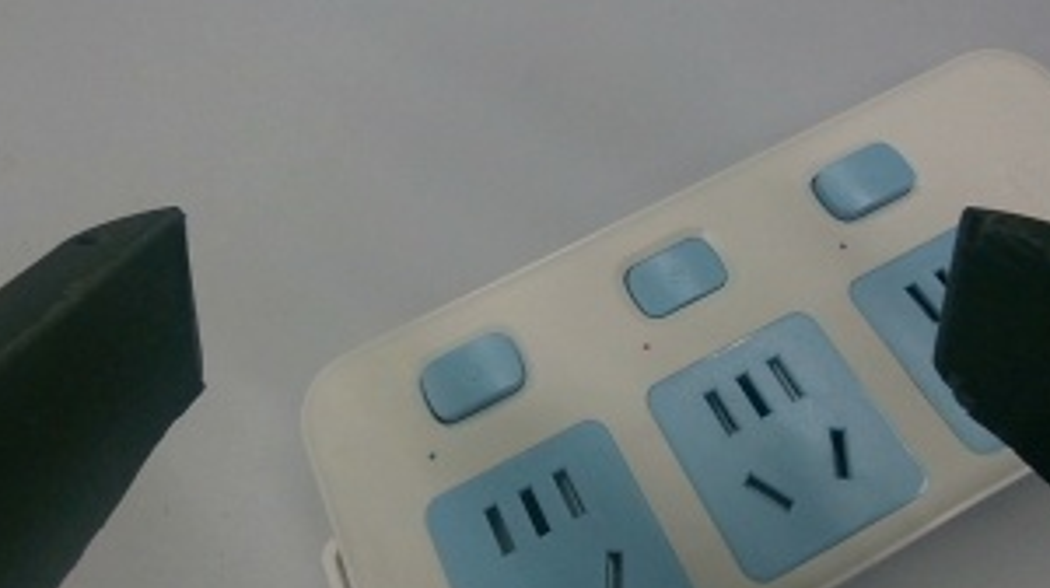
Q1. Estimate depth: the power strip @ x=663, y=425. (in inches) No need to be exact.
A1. 5

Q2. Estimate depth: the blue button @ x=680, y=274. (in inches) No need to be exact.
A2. 6

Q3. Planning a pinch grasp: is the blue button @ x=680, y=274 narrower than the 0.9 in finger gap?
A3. yes

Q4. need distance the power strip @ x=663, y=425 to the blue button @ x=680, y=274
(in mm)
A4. 28

